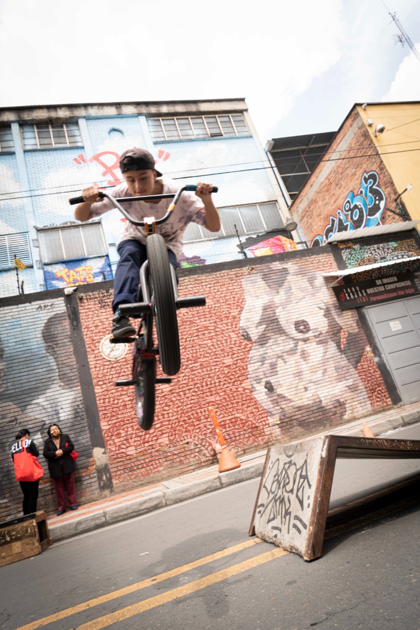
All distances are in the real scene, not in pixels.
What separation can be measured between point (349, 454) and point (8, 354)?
27.9 ft

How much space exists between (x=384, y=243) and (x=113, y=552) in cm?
1153

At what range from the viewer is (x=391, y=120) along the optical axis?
1466cm

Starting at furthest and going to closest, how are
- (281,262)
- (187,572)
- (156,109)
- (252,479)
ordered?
(156,109) > (281,262) > (252,479) > (187,572)

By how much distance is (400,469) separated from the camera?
3967 millimetres

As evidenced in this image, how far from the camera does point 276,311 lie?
35.1ft

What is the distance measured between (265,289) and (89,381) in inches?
208

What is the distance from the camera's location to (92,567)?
3.53 m

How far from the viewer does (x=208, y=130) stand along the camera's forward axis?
19.0 metres

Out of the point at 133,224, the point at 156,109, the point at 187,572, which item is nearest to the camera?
the point at 187,572

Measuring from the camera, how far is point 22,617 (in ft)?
8.64

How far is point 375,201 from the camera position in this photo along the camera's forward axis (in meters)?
14.5

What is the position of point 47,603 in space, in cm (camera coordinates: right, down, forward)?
(-118, 210, 279)

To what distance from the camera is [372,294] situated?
11484 mm

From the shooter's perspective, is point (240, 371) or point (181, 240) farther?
point (240, 371)

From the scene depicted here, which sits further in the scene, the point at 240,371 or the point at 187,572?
the point at 240,371

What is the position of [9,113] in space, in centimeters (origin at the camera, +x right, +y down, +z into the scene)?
(-875, -881, 1673)

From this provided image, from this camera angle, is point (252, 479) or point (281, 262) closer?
point (252, 479)

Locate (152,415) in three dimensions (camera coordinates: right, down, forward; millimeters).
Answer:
(-543, 957, 3641)

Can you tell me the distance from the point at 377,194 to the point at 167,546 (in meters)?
14.3

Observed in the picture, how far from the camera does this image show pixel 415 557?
1952mm

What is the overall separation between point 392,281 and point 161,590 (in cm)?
1134

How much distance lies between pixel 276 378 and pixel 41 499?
6.07m
